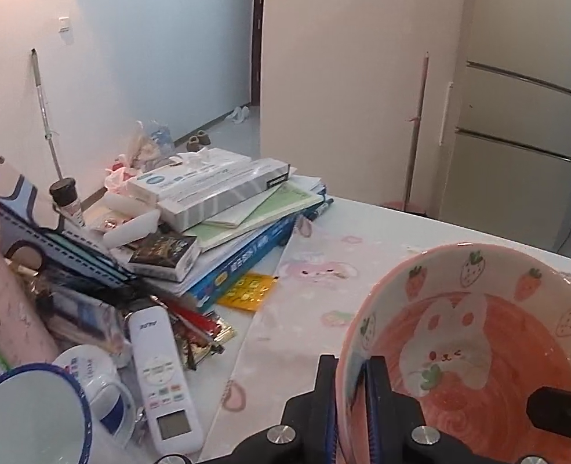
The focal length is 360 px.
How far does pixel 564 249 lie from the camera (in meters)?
1.41

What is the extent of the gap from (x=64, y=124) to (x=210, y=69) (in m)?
1.81

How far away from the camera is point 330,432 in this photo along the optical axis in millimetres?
77

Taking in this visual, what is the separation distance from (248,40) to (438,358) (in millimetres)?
4364

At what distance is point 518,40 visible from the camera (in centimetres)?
86.4

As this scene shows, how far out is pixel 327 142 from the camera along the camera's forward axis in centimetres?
177.9

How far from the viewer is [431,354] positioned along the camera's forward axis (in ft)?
0.47

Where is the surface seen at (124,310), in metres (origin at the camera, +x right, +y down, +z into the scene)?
(-0.161, 0.071, 0.320)

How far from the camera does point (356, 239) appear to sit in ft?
1.53

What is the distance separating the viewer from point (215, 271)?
1.187 ft

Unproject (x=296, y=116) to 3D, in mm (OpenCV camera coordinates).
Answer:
(41, -592, 1771)

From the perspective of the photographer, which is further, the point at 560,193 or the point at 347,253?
the point at 560,193

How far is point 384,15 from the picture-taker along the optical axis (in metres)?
1.38

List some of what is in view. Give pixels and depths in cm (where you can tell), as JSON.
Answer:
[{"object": "pink bowl", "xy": [472, 351], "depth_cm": 14.1}, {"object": "remote control", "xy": [165, 380], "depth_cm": 25.7}, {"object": "blue-rimmed mug", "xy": [32, 443]}]

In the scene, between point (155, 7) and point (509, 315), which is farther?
point (155, 7)

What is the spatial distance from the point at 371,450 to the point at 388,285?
0.06 metres

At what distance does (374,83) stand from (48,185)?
1874 mm
